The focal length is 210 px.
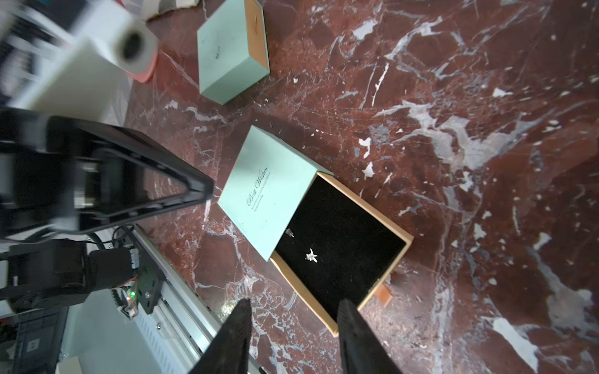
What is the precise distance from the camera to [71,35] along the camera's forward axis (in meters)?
0.12

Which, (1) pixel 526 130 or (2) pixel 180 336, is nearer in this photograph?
(1) pixel 526 130

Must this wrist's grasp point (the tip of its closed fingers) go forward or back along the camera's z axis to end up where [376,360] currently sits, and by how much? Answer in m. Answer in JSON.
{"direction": "back", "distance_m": 0.033}

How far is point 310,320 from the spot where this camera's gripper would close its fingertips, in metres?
0.12

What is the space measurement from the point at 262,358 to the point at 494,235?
0.23 m

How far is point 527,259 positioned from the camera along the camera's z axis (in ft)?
0.42

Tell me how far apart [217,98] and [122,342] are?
0.47m

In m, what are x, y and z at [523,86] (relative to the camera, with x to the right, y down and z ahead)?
(0.147, -0.060, 0.134)

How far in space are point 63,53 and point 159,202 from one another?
9.6 cm

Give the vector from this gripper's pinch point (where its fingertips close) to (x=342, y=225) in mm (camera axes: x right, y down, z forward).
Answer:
(40, -22, 76)

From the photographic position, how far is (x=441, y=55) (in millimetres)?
160

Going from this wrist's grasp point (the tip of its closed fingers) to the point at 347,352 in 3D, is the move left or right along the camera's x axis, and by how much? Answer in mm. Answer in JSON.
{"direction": "right", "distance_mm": 20}

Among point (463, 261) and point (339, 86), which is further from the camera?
point (339, 86)

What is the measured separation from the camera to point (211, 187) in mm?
157

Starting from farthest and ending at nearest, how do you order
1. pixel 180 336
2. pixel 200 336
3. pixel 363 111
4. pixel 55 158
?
pixel 180 336 → pixel 200 336 → pixel 363 111 → pixel 55 158

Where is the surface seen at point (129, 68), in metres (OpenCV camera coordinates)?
(-0.116, -0.079, 0.149)

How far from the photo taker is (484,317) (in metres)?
0.14

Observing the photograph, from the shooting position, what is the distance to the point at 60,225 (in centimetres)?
12.9

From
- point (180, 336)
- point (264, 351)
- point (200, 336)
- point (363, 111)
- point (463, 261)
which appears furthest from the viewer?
point (180, 336)

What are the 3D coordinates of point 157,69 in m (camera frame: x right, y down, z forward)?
(-0.277, -0.228, 0.432)

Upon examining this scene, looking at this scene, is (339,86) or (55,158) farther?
(339,86)

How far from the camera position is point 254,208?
20.4cm

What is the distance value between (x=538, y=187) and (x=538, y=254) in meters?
0.04

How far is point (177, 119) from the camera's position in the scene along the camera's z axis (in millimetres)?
370

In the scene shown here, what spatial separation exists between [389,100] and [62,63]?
223 millimetres

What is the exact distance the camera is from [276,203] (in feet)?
0.62

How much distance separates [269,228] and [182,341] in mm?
249
